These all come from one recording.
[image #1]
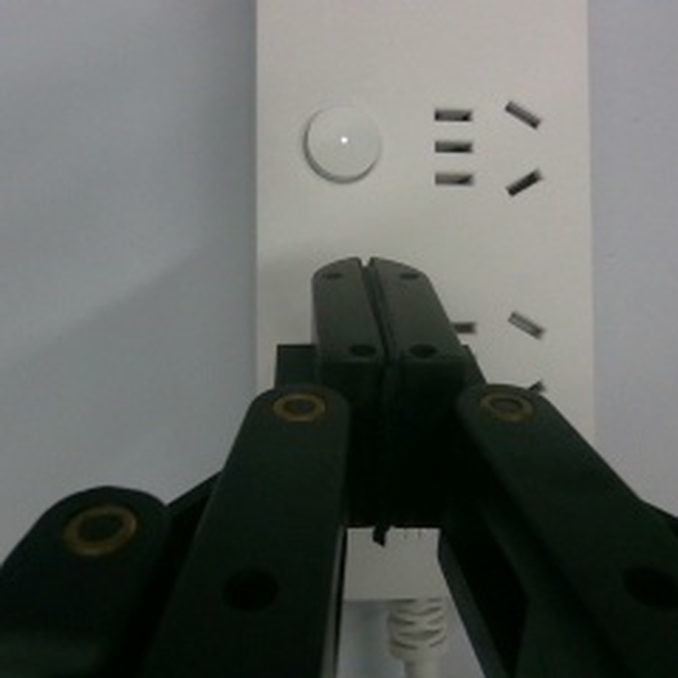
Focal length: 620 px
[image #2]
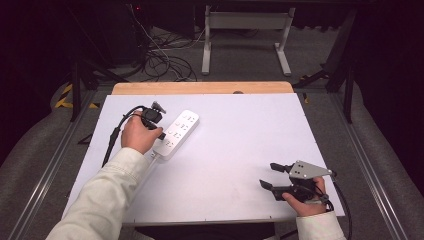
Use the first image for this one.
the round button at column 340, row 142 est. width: 1.5 centimetres.
